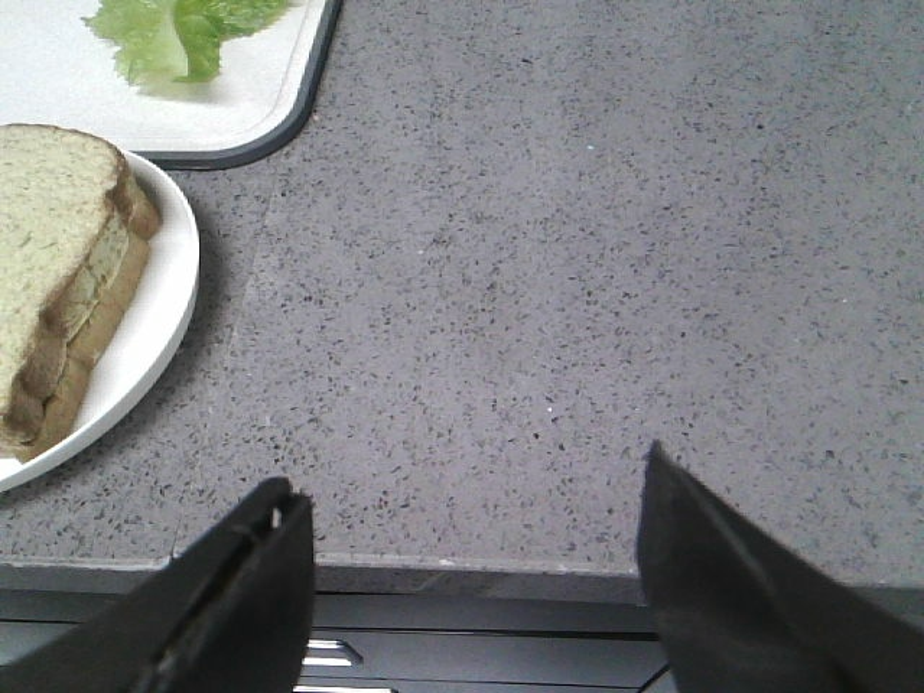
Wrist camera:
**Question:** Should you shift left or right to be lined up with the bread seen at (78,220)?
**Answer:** The answer is left.

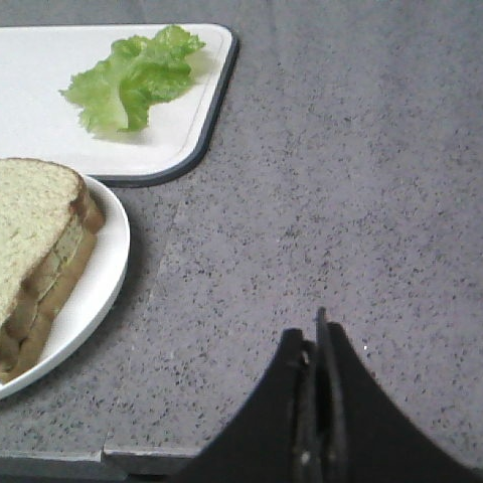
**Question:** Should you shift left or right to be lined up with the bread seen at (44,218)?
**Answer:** The answer is left.

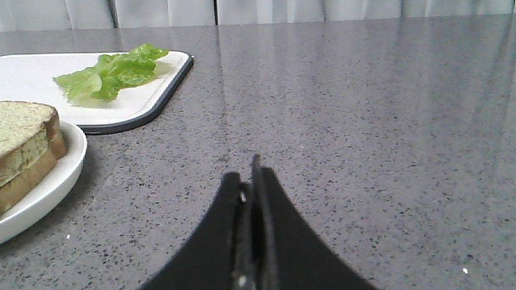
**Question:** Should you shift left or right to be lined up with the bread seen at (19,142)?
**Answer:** The answer is left.

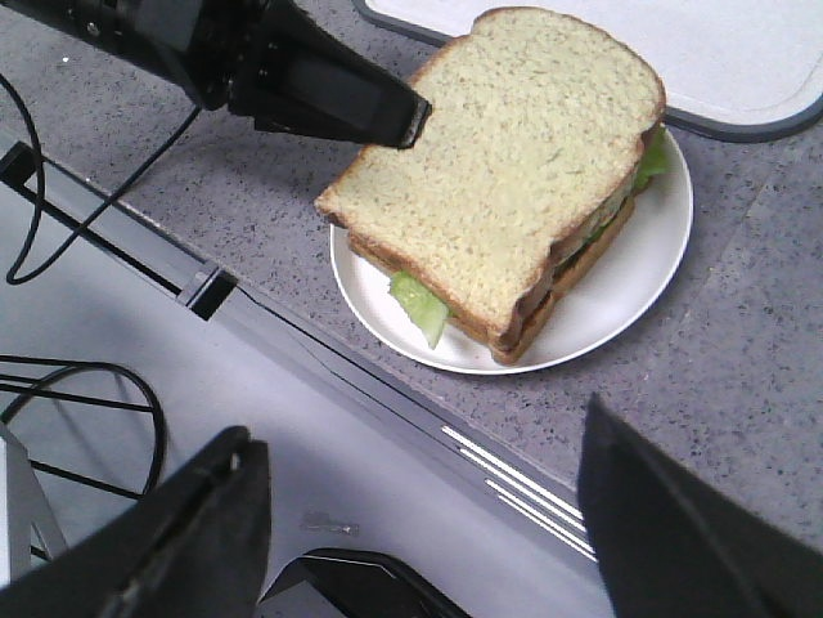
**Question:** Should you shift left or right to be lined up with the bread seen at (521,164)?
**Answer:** The answer is right.

